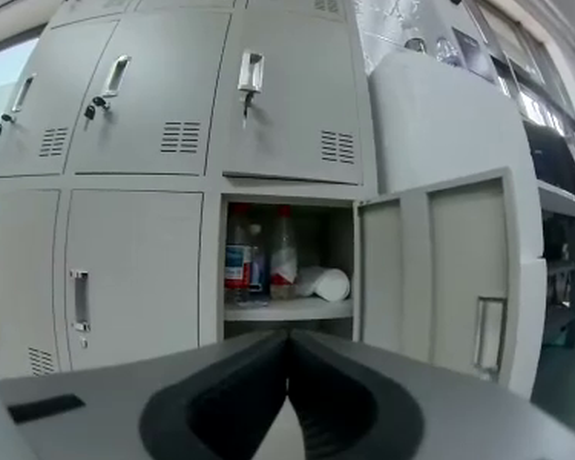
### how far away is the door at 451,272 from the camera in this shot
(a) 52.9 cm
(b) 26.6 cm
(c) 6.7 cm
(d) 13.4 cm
(b)

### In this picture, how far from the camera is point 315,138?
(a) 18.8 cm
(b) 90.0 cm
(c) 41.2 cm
(c)

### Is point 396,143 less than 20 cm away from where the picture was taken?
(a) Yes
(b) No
(b)

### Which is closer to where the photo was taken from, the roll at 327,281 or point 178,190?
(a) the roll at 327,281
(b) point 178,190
(b)

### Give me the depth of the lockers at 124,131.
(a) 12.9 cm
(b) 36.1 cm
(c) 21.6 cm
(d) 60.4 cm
(b)

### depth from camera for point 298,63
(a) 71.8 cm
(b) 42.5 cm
(b)

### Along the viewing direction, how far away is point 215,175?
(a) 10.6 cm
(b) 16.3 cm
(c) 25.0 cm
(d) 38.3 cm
(d)

